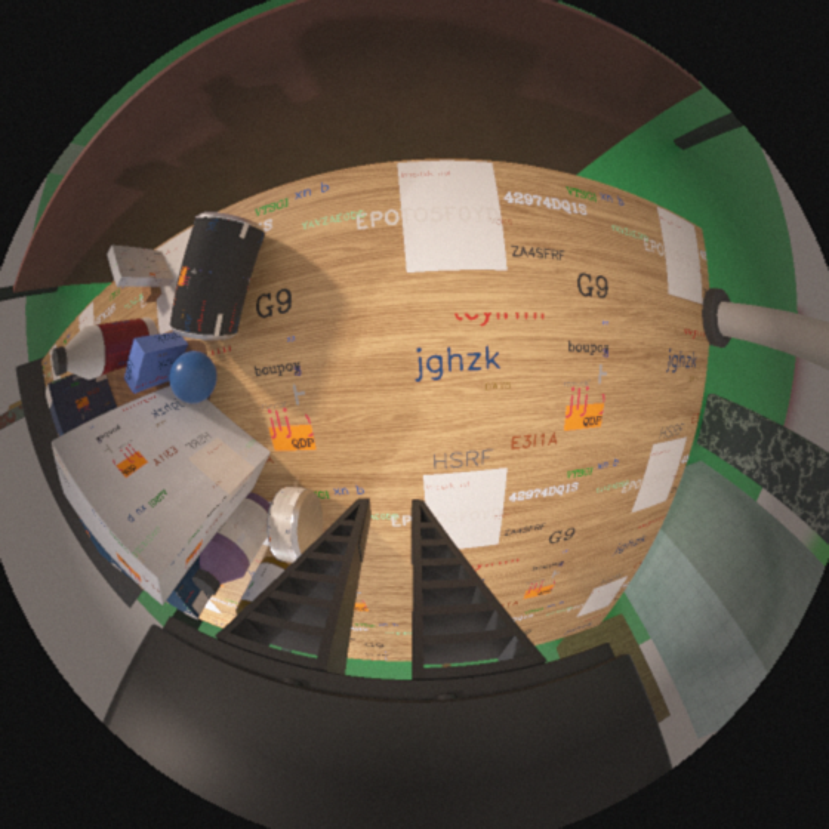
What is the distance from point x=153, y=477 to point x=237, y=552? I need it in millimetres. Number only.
125
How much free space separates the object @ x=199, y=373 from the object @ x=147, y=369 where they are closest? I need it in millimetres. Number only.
20
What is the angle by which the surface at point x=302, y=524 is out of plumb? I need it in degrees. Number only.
1
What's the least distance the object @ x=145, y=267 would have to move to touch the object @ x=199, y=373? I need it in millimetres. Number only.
105
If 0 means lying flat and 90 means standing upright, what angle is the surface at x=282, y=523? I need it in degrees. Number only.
44
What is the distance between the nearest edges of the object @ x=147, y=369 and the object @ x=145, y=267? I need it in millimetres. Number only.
62
